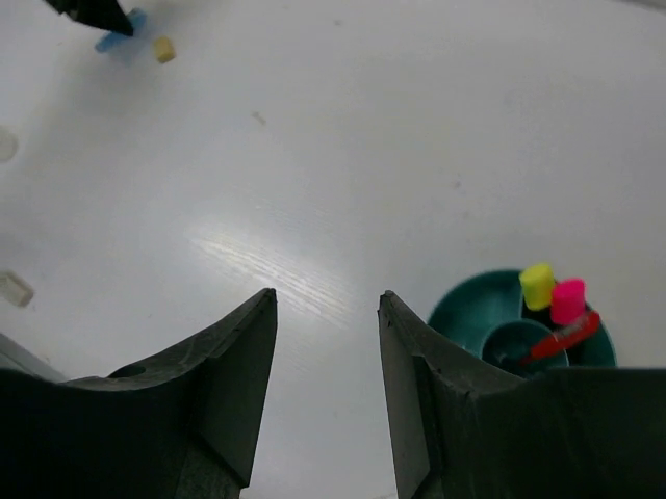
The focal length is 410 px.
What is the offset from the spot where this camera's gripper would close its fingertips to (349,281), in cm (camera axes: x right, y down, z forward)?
(1.3, 1.9, 30.0)

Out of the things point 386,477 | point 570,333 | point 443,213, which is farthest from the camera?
point 443,213

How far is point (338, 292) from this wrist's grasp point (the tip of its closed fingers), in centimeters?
30.0

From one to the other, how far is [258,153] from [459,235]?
26.1 cm

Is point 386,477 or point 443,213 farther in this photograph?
point 443,213

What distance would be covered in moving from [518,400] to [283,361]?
0.420m

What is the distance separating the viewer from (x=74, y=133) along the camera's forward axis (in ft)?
1.835

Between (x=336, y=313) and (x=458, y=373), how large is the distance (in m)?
0.371

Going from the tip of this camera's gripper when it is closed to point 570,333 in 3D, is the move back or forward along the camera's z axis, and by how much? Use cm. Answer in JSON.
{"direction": "forward", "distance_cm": 12.5}

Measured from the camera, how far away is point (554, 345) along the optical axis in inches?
11.32

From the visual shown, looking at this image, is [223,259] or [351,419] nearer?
[351,419]

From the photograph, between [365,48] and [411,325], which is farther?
[365,48]

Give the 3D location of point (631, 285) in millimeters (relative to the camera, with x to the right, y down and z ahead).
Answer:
(289, 39, 404)

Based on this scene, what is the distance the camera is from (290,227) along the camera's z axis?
1.559 ft

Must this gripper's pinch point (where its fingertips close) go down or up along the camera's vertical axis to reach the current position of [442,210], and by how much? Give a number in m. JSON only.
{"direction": "up", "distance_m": 0.059}

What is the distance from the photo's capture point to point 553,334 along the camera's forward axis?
11.33 inches

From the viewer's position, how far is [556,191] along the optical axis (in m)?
0.438

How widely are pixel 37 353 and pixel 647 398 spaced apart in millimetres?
609

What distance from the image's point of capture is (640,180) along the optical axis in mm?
428

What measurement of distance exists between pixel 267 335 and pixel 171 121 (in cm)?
49.3

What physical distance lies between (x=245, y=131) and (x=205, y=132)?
5.4 cm

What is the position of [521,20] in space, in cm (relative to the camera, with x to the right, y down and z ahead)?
(22.1, -27.9, 49.8)

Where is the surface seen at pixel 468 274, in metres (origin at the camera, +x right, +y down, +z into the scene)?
(0.134, 0.030, 0.431)

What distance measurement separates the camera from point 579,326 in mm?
271

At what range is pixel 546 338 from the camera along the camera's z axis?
0.296 meters

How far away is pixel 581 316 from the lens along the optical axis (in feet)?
0.906

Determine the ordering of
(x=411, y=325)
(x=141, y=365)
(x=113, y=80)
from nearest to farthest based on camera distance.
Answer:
(x=141, y=365)
(x=411, y=325)
(x=113, y=80)
